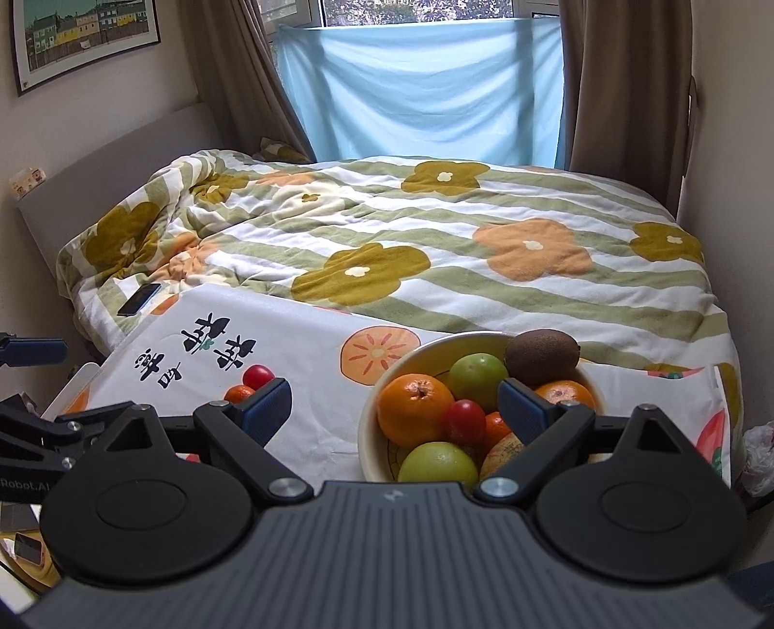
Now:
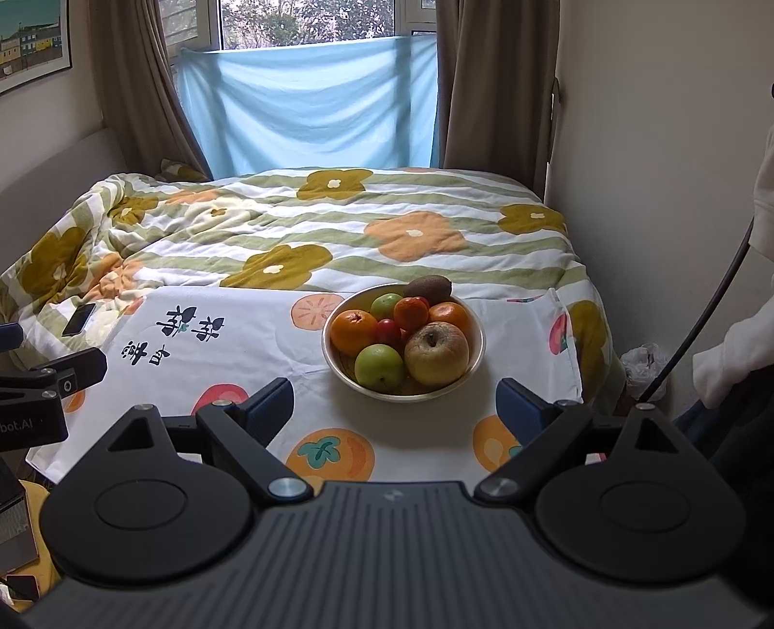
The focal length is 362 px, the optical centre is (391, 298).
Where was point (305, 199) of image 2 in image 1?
[410, 191]
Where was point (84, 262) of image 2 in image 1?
[155, 239]
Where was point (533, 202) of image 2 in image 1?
[668, 222]
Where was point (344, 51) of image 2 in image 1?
[457, 31]
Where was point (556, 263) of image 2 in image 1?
[695, 307]
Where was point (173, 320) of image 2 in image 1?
[200, 331]
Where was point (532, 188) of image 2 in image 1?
[666, 205]
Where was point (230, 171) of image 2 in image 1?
[334, 154]
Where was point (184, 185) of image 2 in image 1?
[280, 166]
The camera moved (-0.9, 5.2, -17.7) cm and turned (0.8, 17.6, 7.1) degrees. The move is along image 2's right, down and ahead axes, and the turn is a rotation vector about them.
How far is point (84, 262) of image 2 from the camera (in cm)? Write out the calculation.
In image 1: (155, 239)
Lens distortion: too large to triangulate
Estimated depth ~ 85.3 cm
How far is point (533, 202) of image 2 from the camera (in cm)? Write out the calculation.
In image 1: (668, 222)
Lens distortion: too large to triangulate
Estimated depth ~ 123.0 cm
